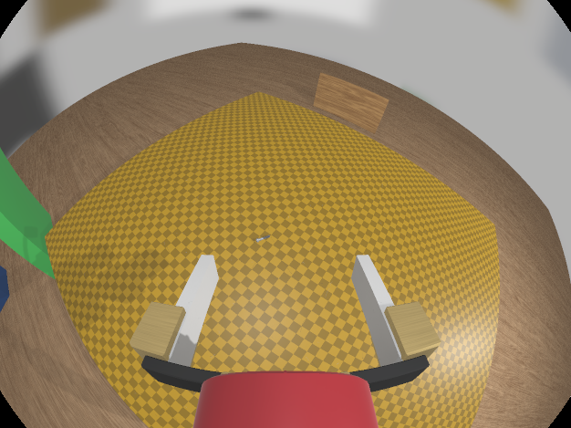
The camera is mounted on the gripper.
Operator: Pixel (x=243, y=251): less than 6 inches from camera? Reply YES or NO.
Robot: NO
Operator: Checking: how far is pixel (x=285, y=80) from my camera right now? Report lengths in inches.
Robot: 90.4
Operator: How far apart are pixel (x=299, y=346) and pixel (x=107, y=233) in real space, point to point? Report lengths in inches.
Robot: 12.0
